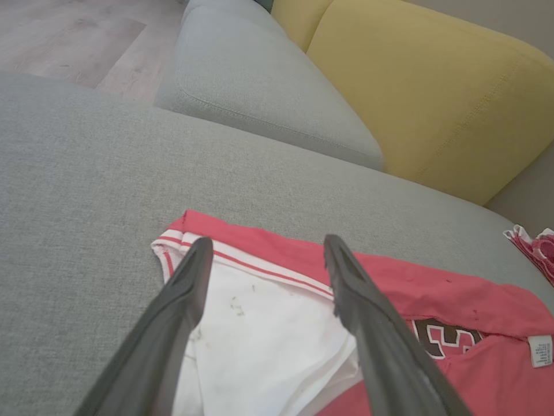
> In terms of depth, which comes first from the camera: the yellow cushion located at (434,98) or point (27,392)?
The nearer one is point (27,392).
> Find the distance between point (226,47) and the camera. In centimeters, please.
Around 79.0 cm.
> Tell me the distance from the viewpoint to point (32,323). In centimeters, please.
The camera is 14.2 cm from point (32,323).
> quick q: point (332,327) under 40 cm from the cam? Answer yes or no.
yes
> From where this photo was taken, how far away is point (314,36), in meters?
1.443 m.
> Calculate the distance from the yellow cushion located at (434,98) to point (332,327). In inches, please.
It comes to 27.9 in.
